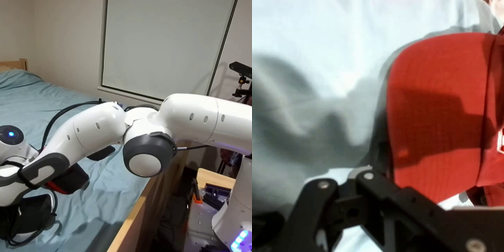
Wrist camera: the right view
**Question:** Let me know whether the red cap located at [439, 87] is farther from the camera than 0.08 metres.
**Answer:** yes

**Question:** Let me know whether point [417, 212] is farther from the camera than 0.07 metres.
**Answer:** yes

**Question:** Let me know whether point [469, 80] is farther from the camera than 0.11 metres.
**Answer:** yes

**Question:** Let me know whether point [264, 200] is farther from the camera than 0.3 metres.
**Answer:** no

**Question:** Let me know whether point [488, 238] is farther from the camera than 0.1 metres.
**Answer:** no

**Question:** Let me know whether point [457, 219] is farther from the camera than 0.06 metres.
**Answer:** yes

